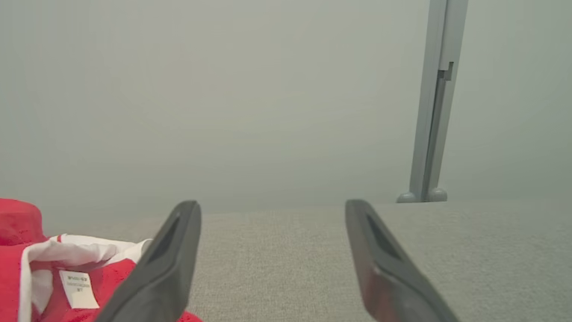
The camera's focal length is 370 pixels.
1. Give the depth of point [232, 76] relative to the camera. Report lengths in m. Tell me briefly.
Somewhere near 0.670 meters.
2. point [69, 212] or point [525, 228] nearer to camera
Tell me briefly.
point [525, 228]
3. How far apart are point [12, 45] and point [555, 236] in real space, point to point? Report lengths in m. Answer in a sentence.
My estimate is 0.844 meters.
4. Which has the lower depth value, point [555, 236] or point [12, 45]? Tell me briefly.
point [555, 236]
5. Checking: how far is point [496, 43] from my camera right now? Report lengths in m. Tell me briefly.
0.680 meters.
